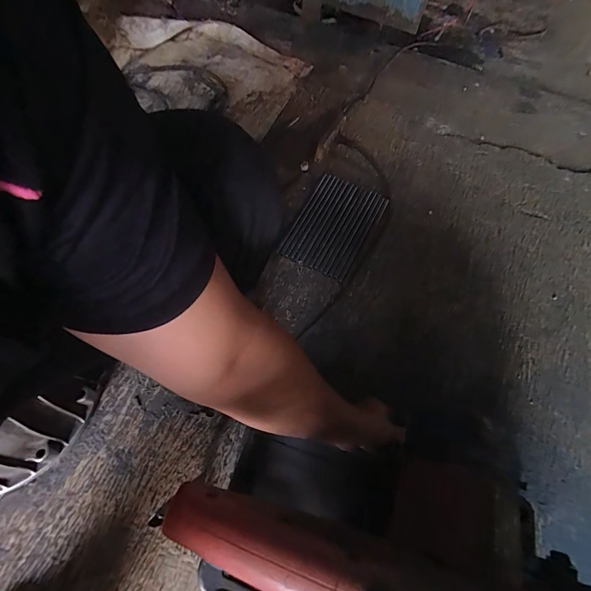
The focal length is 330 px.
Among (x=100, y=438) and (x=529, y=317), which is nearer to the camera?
(x=100, y=438)

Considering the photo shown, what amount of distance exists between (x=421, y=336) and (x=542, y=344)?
26.3 cm

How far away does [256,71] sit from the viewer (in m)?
1.067

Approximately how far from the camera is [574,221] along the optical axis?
828 mm

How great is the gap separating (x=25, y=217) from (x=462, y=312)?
723mm

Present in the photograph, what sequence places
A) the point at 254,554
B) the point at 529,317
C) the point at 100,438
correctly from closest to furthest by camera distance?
1. the point at 254,554
2. the point at 100,438
3. the point at 529,317

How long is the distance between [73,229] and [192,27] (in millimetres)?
1278

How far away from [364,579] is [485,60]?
1.440 metres

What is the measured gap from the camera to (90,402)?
571 mm

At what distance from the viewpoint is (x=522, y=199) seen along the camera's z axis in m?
0.850

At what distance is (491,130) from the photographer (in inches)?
37.53

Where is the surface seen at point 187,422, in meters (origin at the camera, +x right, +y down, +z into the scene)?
(-0.190, 0.222, 0.583)

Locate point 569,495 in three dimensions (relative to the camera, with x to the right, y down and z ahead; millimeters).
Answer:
(470, 343, 570)

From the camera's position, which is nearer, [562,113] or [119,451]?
[119,451]

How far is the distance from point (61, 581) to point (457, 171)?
114.5cm

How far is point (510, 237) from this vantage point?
0.784m

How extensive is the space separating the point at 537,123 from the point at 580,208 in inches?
12.33

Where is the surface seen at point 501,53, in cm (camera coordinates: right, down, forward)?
(69.5, -81.8, 112.3)

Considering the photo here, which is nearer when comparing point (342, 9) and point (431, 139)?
point (431, 139)

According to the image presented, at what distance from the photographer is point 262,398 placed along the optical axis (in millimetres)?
313

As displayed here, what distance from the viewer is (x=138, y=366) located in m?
0.259

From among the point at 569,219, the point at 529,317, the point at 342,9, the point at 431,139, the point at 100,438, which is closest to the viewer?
the point at 100,438

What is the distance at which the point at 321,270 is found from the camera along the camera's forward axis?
0.732 meters
